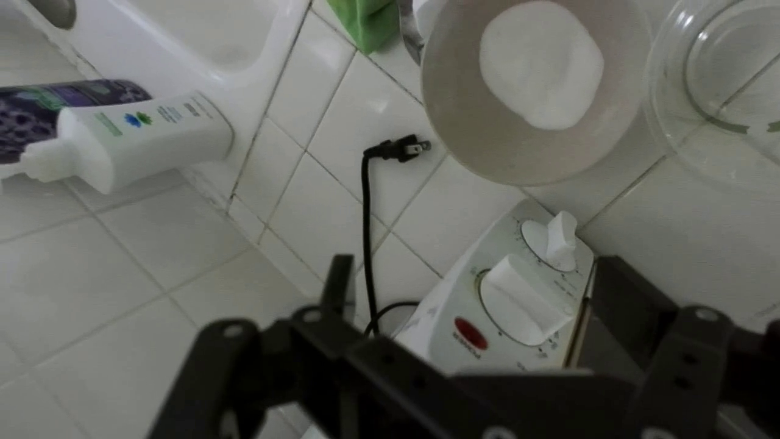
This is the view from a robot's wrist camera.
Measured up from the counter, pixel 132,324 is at 6.2 inches.
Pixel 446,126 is 2.2 inches above the counter.
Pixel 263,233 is 0.0 inches above the counter.
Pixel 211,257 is 2.1 inches above the counter.
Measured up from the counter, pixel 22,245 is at 7.1 inches.
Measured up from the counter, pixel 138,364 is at 6.8 inches.
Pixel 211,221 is 0.8 inches above the counter.
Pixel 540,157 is 1.5 inches above the counter.
